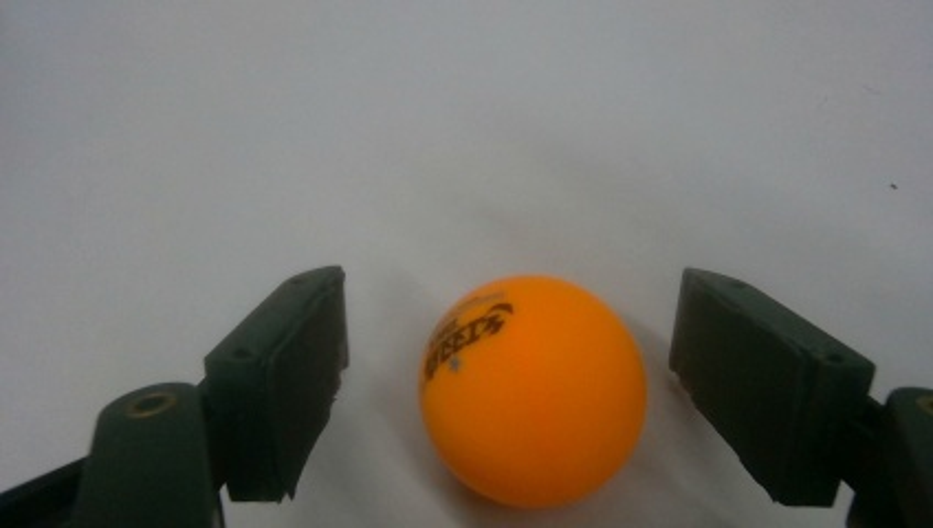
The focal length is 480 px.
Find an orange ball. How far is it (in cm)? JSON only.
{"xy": [533, 372], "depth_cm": 7.4}
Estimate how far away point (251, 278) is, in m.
0.13
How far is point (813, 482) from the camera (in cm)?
6.6
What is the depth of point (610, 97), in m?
0.16
